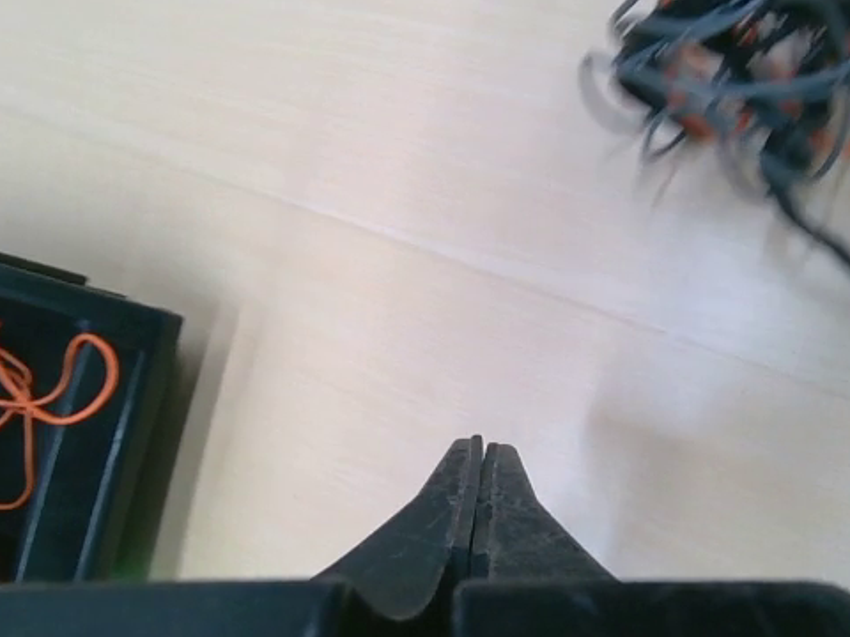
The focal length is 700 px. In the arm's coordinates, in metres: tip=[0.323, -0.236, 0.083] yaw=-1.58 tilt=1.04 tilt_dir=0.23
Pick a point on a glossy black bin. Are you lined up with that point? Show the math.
Glossy black bin: at (61, 537)
Going straight down, the gripper lands at: (578, 452)
Error right in the picture ≈ -0.163 m
Error up in the picture ≈ -0.026 m
Picture right, in the arm's axes = (cos(yaw), sin(yaw)) = (cos(-1.58), sin(-1.58)) = (-0.009, -1.000)
Picture up, in the arm's axes = (-sin(yaw), cos(yaw)) = (1.000, -0.009)
Move = error right · picture right + error up · picture up = -0.163 · (-0.009, -1.000) + (-0.026) · (1.000, -0.009) = (-0.025, 0.163) m
Goal = tip + move = (0.323, -0.236) + (-0.025, 0.163) = (0.298, -0.073) m
Length of the move = √((-0.025)² + 0.163²) = 0.165 m
Lined up (within 0.02 m)? 0.165 ≥ 0.02, so no
